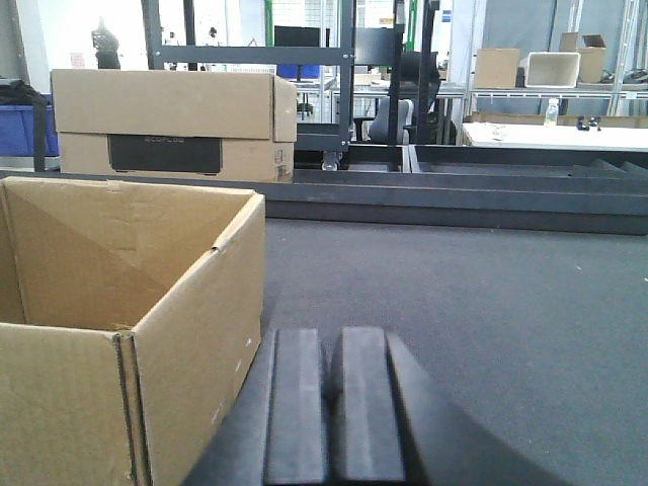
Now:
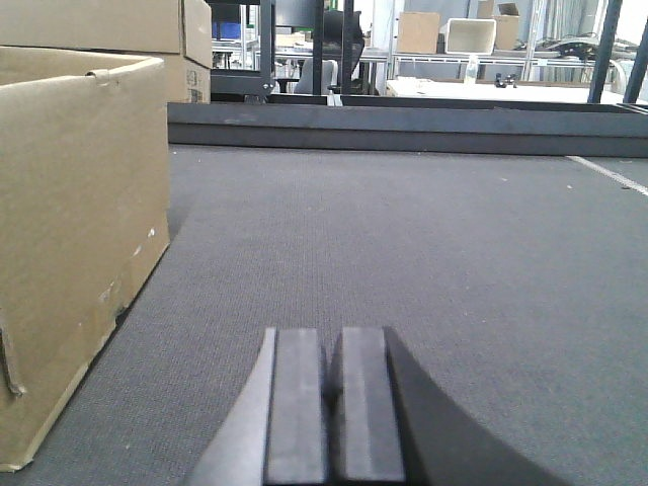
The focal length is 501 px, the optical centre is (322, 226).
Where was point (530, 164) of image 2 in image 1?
[606, 248]
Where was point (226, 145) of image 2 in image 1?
[307, 219]
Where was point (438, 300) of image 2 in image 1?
[504, 423]
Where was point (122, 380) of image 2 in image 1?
out of view
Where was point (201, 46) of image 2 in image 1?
[288, 124]
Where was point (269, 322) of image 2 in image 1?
hidden
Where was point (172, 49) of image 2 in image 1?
[263, 135]
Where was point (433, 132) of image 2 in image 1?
[507, 210]
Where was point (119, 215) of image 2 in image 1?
[228, 344]
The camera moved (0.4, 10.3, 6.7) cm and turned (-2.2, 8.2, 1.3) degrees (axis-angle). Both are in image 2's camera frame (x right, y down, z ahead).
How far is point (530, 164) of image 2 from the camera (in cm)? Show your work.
Same point in image 1: (606, 248)
Lens distortion: small
Corrected for the turn = (606, 248) rotated by (2.2, -8.2, -1.3) degrees = (518, 223)
Disparity in y = 223 - 164 = 59 px
Pixels from centre = 223 - 226 = -3 px
Depth = (focal length * move down - pixels from centre * move ahead) / disparity = (501 * 10.3 - (-3) * 6.7) / 59 = (5160.3 - (-20.1)) / 59 = 5180.4 / 59 = 87.8 cm
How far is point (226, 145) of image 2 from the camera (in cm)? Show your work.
Same point in image 1: (307, 219)
Lens distortion: small
Corrected for the turn = (307, 219) rotated by (2.2, -8.2, -1.3) degrees = (234, 201)
Disparity in y = 201 - 145 = 56 px
Pixels from centre = 201 - 226 = -25 px
Depth = (focal length * move down - pixels from centre * move ahead) / disparity = (501 * 10.3 - (-25) * 6.7) / 56 = (5160.3 - (-167.5)) / 56 = 5327.8 / 56 = 95.1 cm
